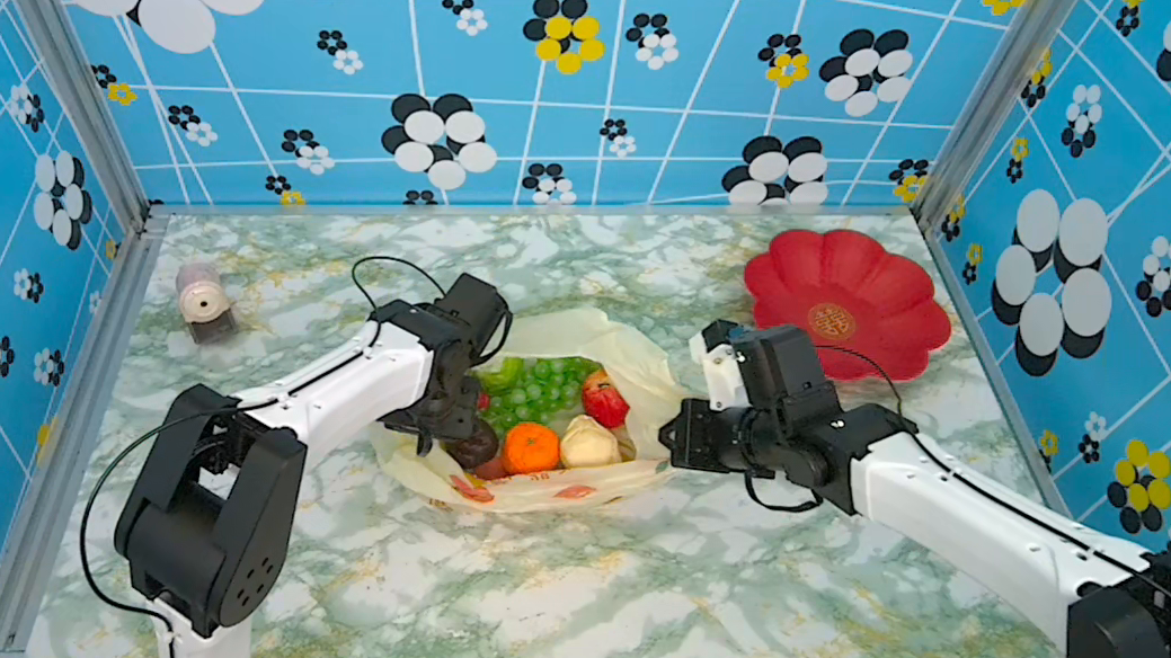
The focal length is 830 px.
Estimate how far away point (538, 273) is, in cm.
115.9
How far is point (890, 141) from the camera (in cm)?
116.8
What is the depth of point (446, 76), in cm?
109.4
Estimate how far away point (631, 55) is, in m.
1.07
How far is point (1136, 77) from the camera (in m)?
0.88
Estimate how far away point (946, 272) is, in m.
1.22
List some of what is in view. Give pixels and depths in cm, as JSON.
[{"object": "small pink roll object", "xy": [203, 293], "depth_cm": 102.9}]
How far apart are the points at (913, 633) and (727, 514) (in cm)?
21.0
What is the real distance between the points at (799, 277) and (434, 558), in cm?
62.6
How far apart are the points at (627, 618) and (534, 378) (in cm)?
28.2
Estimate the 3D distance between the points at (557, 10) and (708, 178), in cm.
36.8
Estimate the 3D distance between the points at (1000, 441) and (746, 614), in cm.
39.8
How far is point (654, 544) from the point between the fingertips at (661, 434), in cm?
12.7
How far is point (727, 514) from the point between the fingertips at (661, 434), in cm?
13.3
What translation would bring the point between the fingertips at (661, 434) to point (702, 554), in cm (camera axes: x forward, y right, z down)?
1.2, 4.8, 13.3
